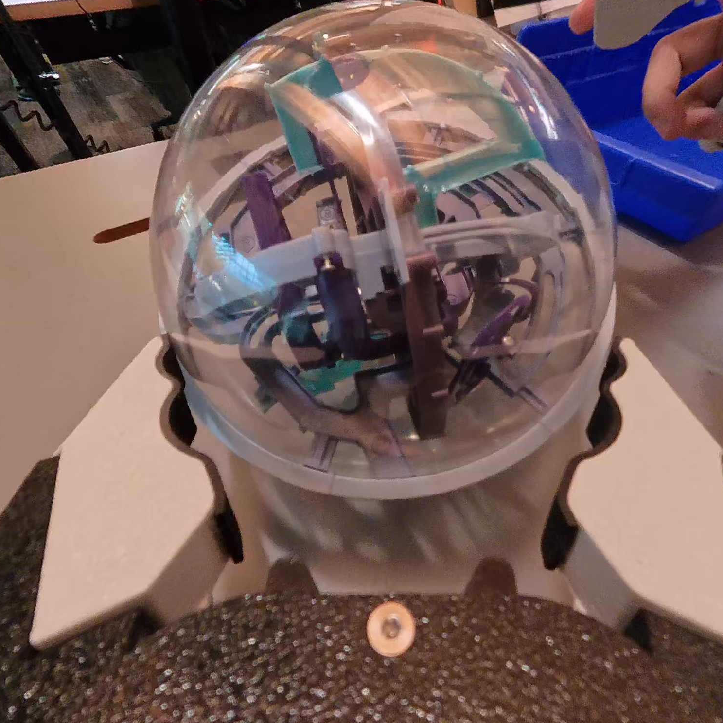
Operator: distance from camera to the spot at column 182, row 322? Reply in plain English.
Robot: 4.4 inches from the camera.
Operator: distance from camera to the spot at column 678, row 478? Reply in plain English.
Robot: 2.8 inches from the camera.
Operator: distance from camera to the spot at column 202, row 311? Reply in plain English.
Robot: 4.2 inches from the camera.
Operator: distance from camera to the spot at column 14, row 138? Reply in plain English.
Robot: 57.3 inches from the camera.
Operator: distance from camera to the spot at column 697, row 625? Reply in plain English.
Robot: 2.0 inches from the camera.
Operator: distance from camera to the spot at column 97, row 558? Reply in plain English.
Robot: 2.6 inches from the camera.
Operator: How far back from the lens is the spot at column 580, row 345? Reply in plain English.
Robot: It's 4.2 inches away.
